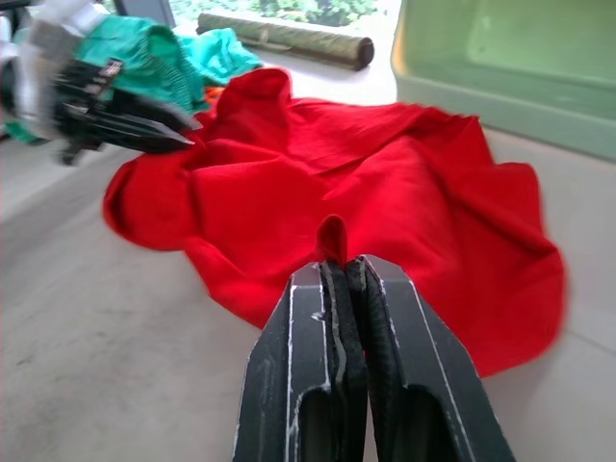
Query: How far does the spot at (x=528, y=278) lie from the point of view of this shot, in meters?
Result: Approximately 0.199 m
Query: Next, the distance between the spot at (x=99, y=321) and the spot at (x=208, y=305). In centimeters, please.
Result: Approximately 6.9 cm
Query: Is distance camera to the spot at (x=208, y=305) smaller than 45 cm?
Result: Yes
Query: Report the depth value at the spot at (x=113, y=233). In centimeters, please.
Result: Approximately 29.4 cm
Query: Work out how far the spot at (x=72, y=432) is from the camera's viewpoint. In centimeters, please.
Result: Approximately 18.4 cm
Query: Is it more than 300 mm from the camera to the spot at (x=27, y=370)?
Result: No
